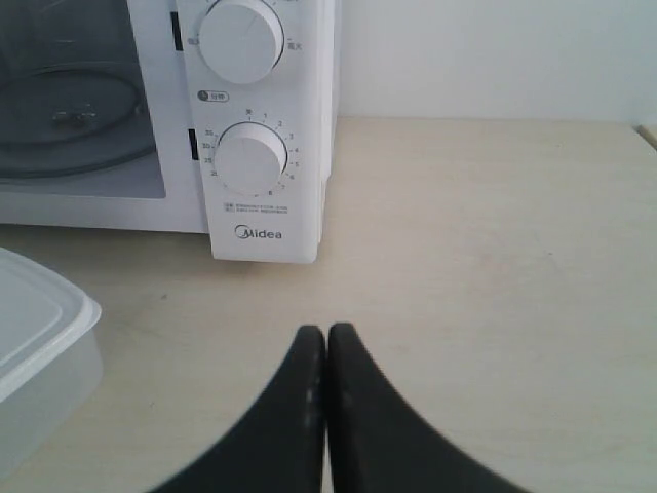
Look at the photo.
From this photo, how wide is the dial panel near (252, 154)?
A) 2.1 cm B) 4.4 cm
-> B
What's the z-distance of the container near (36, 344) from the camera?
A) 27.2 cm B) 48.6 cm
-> A
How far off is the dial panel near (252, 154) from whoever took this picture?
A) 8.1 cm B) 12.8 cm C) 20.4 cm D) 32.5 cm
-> D
